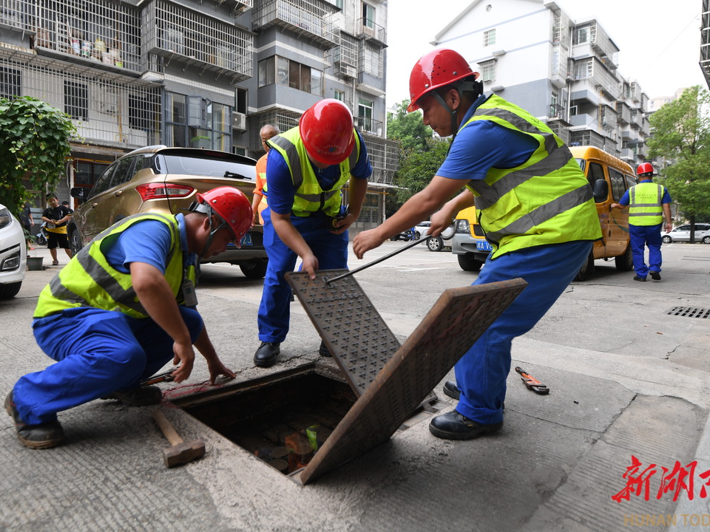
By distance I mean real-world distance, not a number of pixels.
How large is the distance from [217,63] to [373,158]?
1071cm

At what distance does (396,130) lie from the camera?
3757 cm

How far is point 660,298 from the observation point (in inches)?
233

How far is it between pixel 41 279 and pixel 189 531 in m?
7.00

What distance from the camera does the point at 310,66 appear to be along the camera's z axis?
2318cm

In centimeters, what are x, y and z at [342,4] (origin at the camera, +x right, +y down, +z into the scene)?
(-72, -1431, 2539)

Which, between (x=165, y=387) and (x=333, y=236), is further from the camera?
(x=333, y=236)

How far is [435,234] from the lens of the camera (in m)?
2.24

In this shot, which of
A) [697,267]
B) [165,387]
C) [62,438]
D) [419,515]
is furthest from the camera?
[697,267]

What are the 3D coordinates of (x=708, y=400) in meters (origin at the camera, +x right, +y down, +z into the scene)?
(1.77, 0.68, 2.38)

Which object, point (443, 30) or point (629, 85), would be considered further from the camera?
point (629, 85)

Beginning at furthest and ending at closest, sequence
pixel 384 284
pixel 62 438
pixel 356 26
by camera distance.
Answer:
pixel 356 26 > pixel 384 284 > pixel 62 438

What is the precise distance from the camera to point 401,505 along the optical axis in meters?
1.47

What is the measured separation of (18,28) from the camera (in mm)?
14447

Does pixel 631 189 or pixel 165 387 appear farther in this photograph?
pixel 631 189

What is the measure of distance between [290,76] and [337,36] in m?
4.21

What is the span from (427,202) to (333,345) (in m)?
0.80

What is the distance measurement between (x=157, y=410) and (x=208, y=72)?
20.4m

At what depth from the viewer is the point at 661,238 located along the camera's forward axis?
7646mm

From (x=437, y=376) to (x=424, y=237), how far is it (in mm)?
738

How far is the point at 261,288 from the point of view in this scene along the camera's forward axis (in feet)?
19.8

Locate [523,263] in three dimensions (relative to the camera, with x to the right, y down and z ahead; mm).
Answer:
(654, -10, 1823)

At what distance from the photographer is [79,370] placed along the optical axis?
168 centimetres
